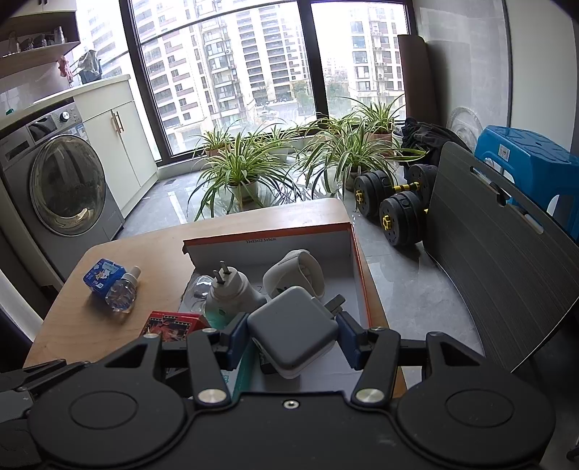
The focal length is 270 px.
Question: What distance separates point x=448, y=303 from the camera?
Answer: 0.67 m.

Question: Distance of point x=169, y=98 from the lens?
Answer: 1.54 m.

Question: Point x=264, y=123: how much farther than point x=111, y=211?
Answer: 0.46 m.

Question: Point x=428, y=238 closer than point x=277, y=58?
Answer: Yes.

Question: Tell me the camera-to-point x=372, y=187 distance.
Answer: 0.93 m.

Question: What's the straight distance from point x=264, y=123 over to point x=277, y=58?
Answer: 0.48 m.

